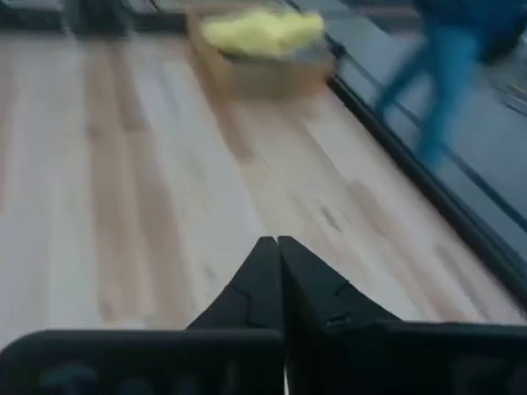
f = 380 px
Tell me how long the yellow microfiber towel is, end to end. Report lengths in meters. -> 0.178
How far off is the box at (252, 77) from the yellow microfiber towel at (262, 32)? Report lengths in meters. -> 0.064
Please report the distance between the lens and the yellow microfiber towel. Report lengths in meters. -> 0.527
Can you tell how far the box at (252, 77) is from the camera? Report lengths in meters. -> 0.557
